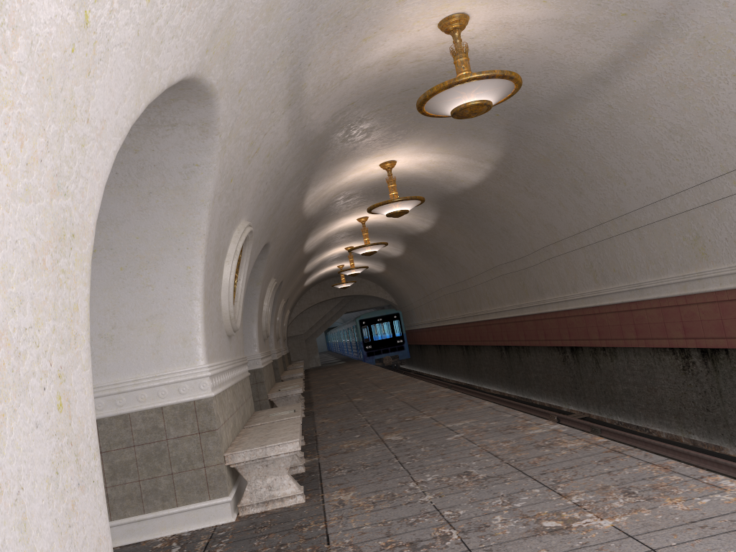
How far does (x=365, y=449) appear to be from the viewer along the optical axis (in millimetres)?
6920

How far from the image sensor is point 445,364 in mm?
23313

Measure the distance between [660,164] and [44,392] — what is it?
7.28 meters

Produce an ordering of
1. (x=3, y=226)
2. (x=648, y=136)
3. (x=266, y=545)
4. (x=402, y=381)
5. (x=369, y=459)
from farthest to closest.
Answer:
(x=402, y=381) → (x=648, y=136) → (x=369, y=459) → (x=266, y=545) → (x=3, y=226)

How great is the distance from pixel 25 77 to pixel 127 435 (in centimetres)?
374

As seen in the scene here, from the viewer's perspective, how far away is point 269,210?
817 cm

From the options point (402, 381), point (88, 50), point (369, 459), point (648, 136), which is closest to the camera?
point (88, 50)

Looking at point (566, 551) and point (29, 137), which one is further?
point (566, 551)

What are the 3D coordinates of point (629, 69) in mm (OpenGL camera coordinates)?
(2687, 2119, -6537)

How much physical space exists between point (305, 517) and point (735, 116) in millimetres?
5354

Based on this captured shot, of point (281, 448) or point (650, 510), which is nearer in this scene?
point (650, 510)

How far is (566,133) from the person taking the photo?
8361 millimetres

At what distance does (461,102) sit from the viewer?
5832 mm

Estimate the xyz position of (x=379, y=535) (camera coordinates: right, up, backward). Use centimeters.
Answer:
(7, -161, -396)

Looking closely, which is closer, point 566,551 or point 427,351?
point 566,551

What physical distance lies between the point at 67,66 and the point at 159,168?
2547 millimetres

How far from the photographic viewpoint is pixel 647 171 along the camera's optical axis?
7777 mm

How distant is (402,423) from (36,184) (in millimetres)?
6843

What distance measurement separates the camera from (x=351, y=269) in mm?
19914

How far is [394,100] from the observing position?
25.8 ft

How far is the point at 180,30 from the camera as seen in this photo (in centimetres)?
295

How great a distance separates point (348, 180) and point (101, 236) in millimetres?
6733

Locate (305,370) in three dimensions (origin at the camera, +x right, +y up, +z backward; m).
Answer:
(-2.94, -4.42, -29.78)
